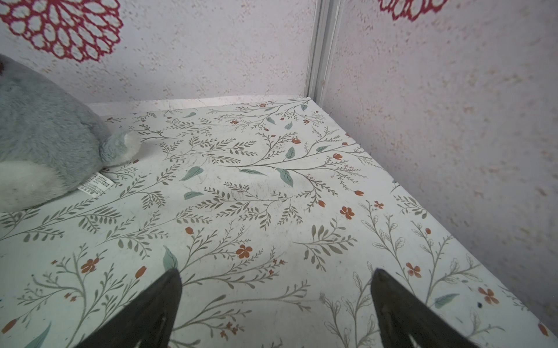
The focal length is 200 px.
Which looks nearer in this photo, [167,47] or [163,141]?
[163,141]

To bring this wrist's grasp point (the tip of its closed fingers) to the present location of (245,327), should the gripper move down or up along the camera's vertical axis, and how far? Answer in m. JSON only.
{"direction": "down", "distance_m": 0.063}

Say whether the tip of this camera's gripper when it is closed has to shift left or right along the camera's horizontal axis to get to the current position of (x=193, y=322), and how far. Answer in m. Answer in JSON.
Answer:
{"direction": "left", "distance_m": 0.065}

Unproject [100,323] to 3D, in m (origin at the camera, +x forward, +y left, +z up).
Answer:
(0.148, 0.133, -0.108)

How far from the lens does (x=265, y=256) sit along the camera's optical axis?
0.628 ft

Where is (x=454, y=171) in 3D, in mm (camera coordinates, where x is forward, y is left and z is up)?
(252, -229, -1)

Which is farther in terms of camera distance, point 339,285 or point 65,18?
point 65,18

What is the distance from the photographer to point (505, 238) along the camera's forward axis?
0.214 m

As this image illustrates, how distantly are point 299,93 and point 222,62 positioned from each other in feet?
0.665

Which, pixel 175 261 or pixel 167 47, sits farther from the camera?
pixel 167 47

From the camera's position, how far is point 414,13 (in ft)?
0.873

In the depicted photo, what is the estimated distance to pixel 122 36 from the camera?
0.349 meters

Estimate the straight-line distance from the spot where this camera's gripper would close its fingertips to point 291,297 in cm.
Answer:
8.9

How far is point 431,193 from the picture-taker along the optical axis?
280 millimetres

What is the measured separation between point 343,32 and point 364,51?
7.1 cm

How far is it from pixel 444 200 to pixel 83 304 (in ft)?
1.322

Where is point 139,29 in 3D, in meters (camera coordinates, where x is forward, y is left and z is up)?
(0.350, 0.247, 0.236)

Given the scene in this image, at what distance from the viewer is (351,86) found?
0.402 metres

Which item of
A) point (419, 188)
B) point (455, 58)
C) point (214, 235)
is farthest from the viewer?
point (419, 188)

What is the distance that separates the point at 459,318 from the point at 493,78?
0.734 ft

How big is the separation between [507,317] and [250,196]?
10.10 inches

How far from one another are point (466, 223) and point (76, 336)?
40.0cm

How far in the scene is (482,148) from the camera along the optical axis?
0.222m

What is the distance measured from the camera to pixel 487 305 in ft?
0.558

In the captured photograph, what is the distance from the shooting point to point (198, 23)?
14.46 inches

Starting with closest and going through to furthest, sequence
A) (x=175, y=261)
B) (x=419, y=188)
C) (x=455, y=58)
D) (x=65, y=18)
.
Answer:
1. (x=175, y=261)
2. (x=455, y=58)
3. (x=419, y=188)
4. (x=65, y=18)

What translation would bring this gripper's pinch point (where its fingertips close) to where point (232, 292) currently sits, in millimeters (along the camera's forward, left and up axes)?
(72, 39, -47)
